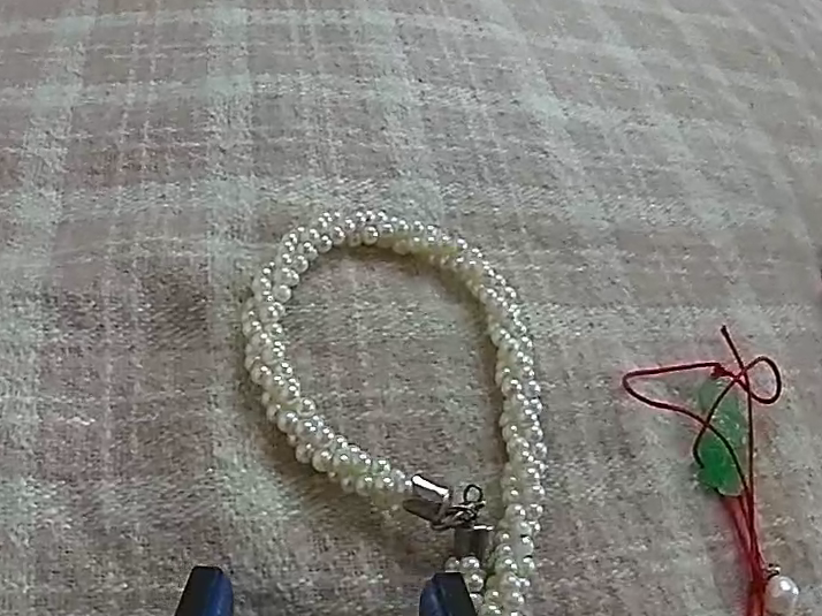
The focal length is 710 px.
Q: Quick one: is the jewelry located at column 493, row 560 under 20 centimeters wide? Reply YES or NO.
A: YES
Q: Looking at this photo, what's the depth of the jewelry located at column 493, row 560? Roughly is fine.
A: ~14 centimeters
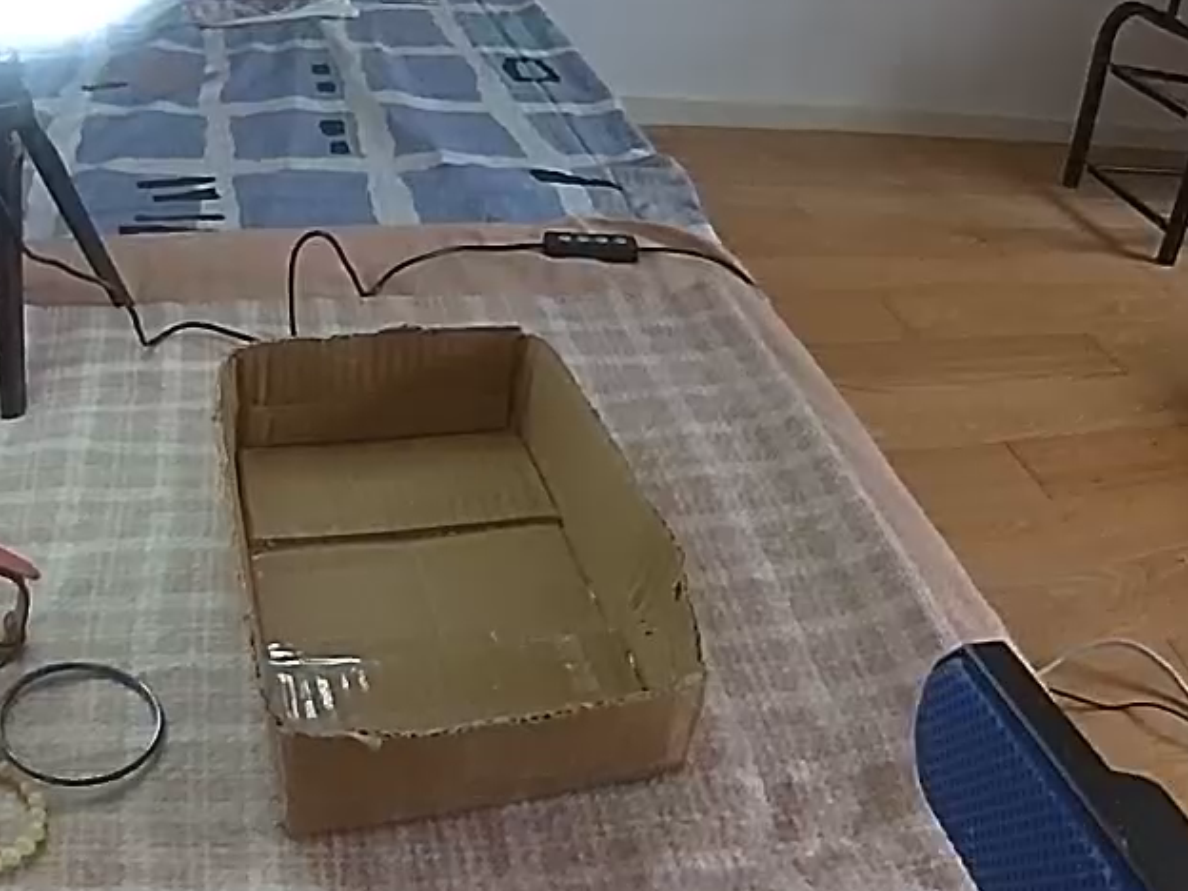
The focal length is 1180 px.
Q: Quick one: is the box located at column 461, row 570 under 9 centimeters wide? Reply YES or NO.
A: NO
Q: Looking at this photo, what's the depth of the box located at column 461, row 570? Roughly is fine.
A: ~54 centimeters
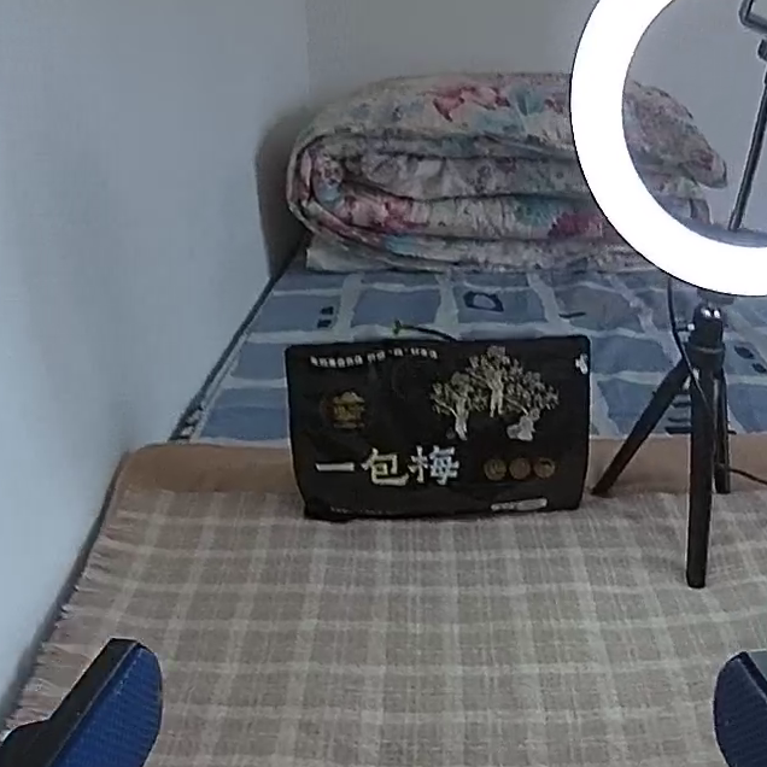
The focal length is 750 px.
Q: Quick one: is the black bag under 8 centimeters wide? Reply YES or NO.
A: NO
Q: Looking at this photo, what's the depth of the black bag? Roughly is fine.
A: ~58 centimeters
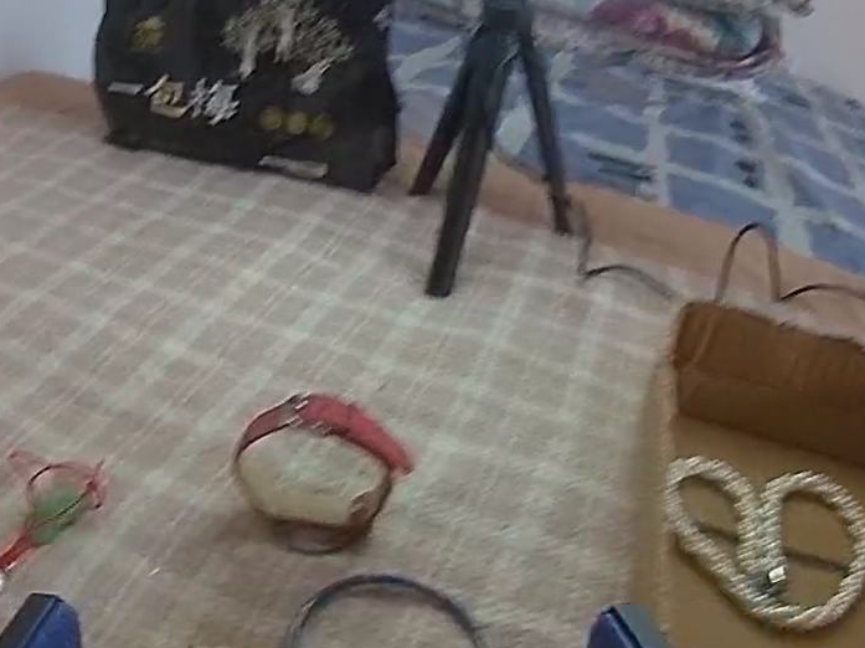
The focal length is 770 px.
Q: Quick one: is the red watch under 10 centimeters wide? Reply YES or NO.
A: YES
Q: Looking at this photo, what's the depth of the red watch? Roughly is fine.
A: ~29 centimeters
